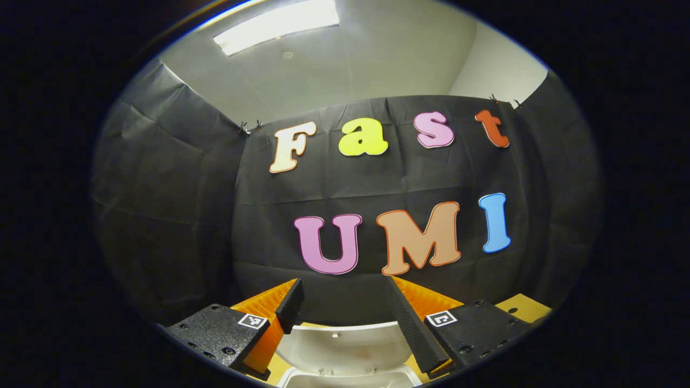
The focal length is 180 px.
What distance is pixel [357, 109] from the camera at? Don't use digits. -> Thirty-two inches
Determine whether pixel [373, 94] is located at a distance greater than 40 inches from the camera. -> Yes
Now find how far pixel [373, 94] is from pixel [357, 109]. Don't use digits. -> Fifty inches
Find the distance between pixel [243, 134] and pixel [338, 165]. Don't use digits. -> Twenty-nine inches
From this vantage point, how far off is pixel [319, 81]? Don't use digits. -> Fifty-nine inches
